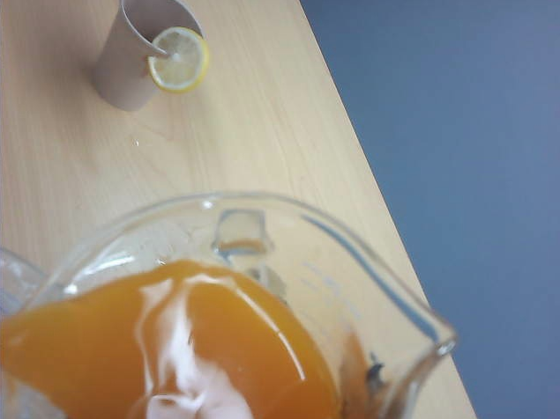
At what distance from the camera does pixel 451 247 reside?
0.597m

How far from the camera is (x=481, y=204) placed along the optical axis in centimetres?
56.4

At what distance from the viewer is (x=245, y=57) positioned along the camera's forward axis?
56.2cm

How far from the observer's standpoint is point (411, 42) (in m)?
0.619

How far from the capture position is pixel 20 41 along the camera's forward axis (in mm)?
344

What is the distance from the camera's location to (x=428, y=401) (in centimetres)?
51.8

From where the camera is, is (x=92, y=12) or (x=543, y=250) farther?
(x=543, y=250)

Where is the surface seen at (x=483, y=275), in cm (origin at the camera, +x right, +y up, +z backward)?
(28.9, -9.4, -56.9)

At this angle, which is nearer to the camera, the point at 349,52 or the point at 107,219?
the point at 107,219

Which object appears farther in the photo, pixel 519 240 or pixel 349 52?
pixel 349 52

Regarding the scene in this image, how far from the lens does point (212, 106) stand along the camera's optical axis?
474 mm

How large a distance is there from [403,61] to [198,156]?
38.9 centimetres

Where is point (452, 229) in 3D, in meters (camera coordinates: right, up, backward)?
(0.256, -0.029, -0.593)

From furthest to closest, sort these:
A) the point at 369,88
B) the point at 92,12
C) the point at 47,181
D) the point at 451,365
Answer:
1. the point at 369,88
2. the point at 451,365
3. the point at 92,12
4. the point at 47,181

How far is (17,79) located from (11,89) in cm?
1.2

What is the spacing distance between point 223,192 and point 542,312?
0.440 meters

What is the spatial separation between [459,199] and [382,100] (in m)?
0.203

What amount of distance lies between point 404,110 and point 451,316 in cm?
32.5

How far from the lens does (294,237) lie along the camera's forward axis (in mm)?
463

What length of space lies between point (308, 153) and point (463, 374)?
40.0cm

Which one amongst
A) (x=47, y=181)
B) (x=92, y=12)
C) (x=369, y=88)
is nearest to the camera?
(x=47, y=181)

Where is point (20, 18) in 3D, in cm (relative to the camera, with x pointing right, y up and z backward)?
(-22.8, 16.9, -35.3)

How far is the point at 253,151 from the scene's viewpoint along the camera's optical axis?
0.490 m
